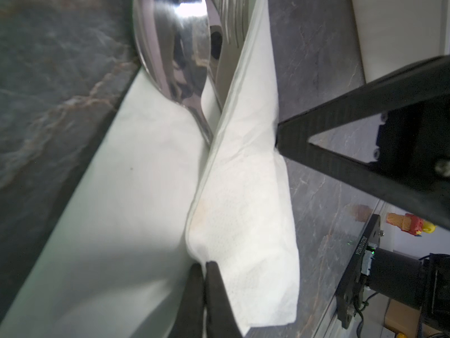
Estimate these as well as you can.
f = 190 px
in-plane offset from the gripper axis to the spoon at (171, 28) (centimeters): left by 1, up by 10
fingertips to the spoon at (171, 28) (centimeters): 10
